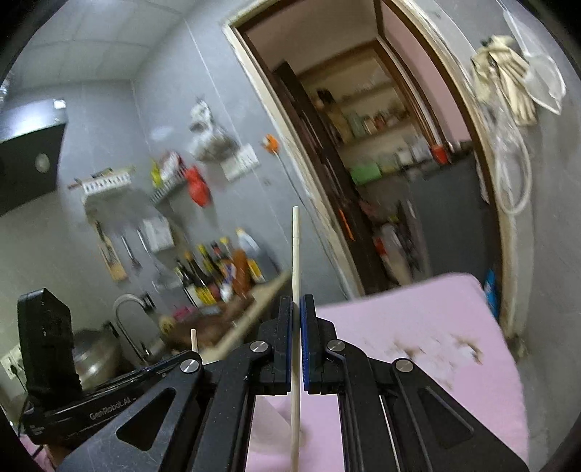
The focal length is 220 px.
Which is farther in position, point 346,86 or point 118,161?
point 346,86

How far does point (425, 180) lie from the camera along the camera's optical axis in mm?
924

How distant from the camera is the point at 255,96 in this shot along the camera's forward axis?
731mm

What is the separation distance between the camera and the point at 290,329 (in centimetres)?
9.1

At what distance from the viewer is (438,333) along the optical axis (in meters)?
0.299

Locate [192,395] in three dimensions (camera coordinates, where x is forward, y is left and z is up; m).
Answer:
(0.052, 0.031, -0.047)

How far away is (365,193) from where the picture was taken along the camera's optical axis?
1905 mm

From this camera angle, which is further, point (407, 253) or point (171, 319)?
point (407, 253)

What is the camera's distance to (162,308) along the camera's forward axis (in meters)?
0.901

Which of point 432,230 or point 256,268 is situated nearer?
point 256,268

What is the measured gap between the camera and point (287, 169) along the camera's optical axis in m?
0.803

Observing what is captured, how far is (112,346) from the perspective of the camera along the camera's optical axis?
1.427 ft

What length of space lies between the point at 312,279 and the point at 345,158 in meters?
1.436

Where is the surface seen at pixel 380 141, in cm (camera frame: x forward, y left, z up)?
(176.8, -81.0, 94.2)

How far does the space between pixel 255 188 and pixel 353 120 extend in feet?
4.655

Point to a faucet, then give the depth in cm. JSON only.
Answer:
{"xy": [116, 311], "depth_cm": 60.4}

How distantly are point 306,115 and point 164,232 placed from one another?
1.231 meters

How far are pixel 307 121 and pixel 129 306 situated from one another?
1577mm
